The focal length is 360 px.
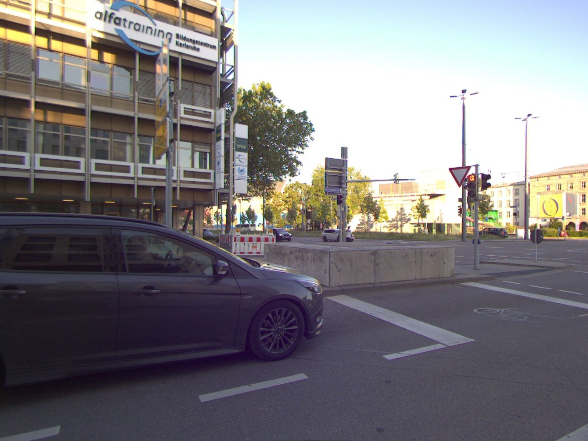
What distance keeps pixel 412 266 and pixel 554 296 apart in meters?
2.93

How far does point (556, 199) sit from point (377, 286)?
3062 inches

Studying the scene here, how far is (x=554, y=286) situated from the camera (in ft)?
26.7

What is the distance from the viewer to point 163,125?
827cm

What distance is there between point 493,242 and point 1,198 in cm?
3562

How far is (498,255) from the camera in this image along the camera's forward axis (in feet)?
56.0

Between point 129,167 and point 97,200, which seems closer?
point 129,167

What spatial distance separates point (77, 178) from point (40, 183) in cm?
178

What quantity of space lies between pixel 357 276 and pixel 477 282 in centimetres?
321

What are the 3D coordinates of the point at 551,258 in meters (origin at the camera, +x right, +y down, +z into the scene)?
(11.13, 1.57, 14.98)

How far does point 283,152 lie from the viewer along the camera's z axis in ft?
117

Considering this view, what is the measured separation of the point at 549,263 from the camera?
40.5ft

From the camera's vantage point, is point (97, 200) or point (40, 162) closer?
point (40, 162)

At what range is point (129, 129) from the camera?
932 inches

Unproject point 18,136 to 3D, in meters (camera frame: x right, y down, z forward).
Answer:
(-18.66, -5.53, 25.88)

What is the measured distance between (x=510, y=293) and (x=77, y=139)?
28341 mm

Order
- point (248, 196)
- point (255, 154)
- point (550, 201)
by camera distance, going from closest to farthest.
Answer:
point (255, 154), point (248, 196), point (550, 201)

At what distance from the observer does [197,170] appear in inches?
1016

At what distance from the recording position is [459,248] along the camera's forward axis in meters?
22.1

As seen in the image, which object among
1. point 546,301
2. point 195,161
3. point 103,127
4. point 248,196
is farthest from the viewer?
point 248,196

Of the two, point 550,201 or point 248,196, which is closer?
point 248,196

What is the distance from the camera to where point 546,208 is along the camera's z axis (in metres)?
69.2

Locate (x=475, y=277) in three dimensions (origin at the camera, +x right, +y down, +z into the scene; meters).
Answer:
(4.75, 1.42, 9.18)
